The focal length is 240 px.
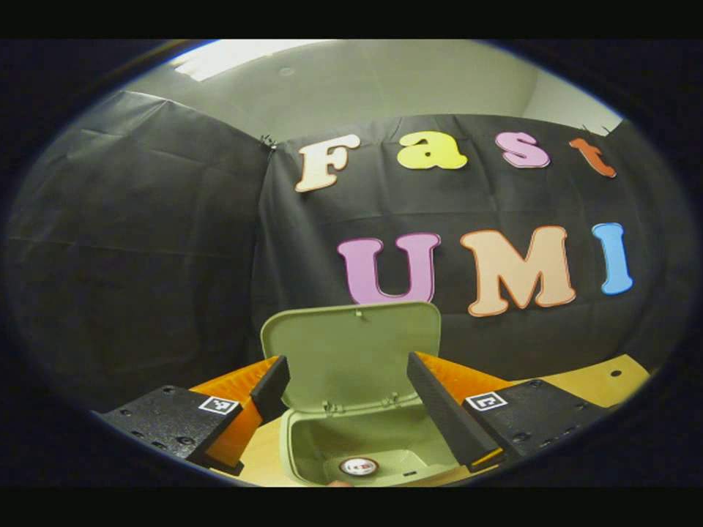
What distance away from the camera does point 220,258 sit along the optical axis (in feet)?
2.178

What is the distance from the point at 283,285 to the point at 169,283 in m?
0.428

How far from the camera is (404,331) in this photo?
0.791 feet

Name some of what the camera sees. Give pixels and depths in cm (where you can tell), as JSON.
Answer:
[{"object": "pop can", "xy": [359, 466]}, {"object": "pale green bin", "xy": [348, 439], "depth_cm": 24.0}]

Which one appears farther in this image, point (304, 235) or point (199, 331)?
point (304, 235)

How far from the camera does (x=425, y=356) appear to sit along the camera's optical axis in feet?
0.450

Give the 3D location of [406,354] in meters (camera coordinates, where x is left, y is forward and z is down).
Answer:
(-0.065, 0.244, 0.120)

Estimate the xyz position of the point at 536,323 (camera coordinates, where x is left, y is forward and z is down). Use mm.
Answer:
(-548, 496, 200)

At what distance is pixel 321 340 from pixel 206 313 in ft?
1.805

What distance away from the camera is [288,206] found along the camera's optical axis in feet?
2.794

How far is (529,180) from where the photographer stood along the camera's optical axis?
0.541 m

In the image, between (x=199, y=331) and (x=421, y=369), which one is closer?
(x=421, y=369)

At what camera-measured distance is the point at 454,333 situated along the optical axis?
598mm

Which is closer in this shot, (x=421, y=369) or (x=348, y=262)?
(x=421, y=369)

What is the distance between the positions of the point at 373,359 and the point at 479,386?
168 mm

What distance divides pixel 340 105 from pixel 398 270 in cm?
122.9

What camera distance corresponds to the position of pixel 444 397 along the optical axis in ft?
0.262

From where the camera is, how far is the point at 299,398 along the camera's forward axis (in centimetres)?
22.9
